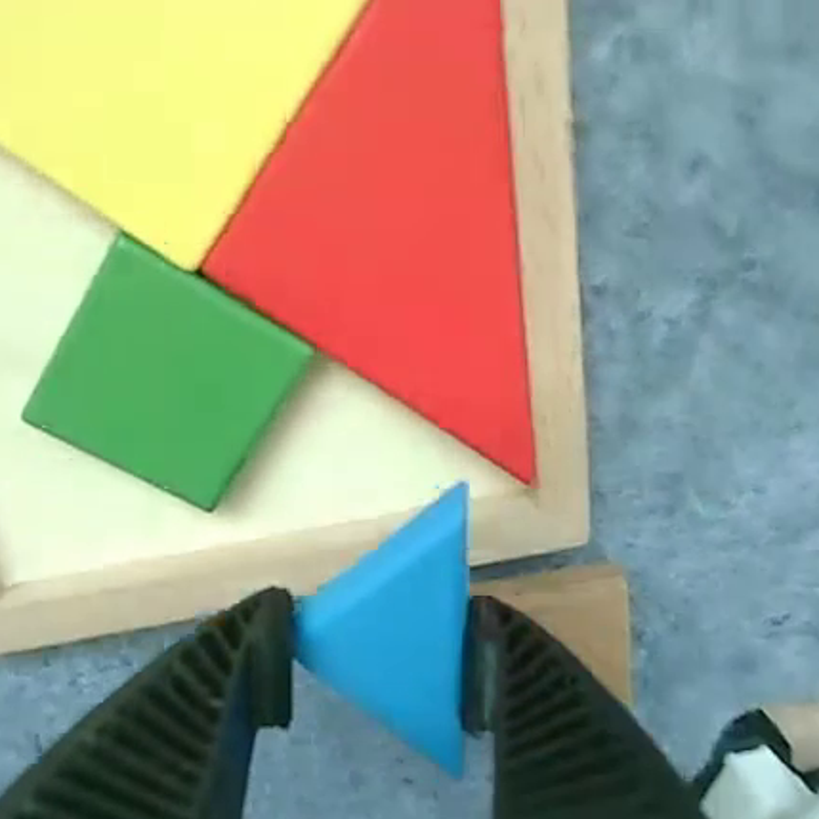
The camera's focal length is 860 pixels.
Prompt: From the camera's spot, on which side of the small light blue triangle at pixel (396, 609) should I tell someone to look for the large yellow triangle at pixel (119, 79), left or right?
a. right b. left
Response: b. left

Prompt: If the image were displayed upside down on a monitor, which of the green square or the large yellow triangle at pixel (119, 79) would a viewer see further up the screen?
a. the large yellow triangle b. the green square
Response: b. the green square

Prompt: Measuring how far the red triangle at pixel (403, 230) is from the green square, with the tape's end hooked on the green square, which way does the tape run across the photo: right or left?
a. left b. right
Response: b. right

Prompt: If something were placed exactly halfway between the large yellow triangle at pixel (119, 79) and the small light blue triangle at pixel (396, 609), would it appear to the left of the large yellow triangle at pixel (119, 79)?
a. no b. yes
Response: a. no

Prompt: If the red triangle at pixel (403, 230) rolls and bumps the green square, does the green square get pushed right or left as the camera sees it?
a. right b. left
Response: b. left

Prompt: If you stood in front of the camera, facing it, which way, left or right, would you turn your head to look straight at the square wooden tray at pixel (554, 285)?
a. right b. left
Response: b. left

